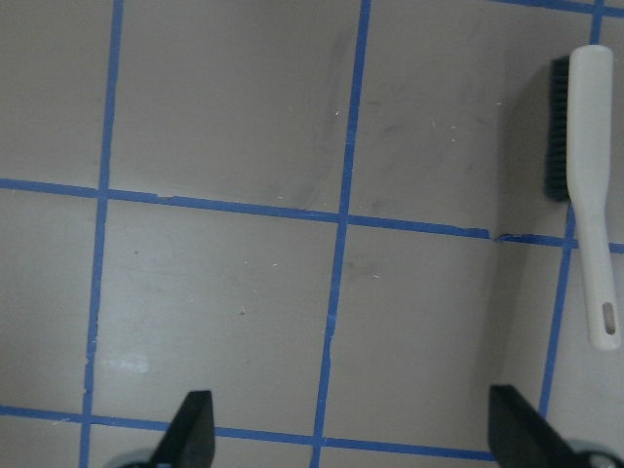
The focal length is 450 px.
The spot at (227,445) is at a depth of 483mm.
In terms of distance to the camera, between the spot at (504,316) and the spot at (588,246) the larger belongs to the spot at (504,316).
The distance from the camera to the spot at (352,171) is 460mm.
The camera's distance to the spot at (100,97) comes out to 449mm.
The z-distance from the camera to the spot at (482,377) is 482mm.
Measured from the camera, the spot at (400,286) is 472mm away.
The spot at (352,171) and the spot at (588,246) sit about 227mm from each other.
